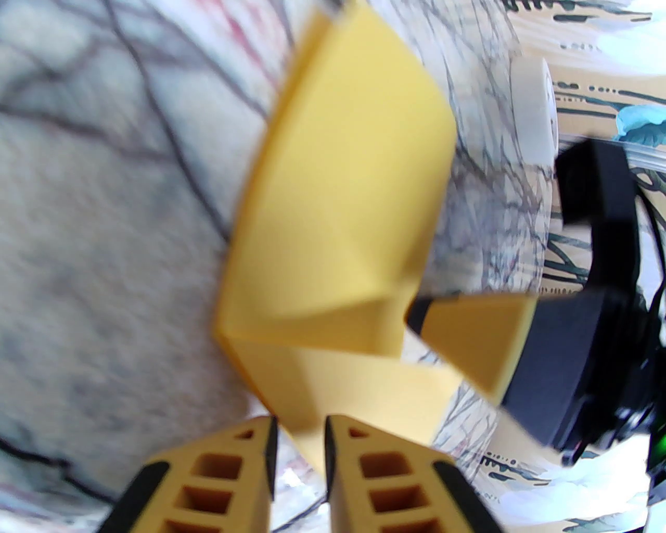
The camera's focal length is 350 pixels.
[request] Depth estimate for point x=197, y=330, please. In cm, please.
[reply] 8.0 cm.
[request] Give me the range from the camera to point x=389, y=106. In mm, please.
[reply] 113 mm.
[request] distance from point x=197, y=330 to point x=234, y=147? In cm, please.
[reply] 4.5 cm.
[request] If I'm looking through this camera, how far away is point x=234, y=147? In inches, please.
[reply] 3.1 in.
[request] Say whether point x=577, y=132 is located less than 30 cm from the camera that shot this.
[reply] No.
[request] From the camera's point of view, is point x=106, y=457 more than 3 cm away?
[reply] Yes.
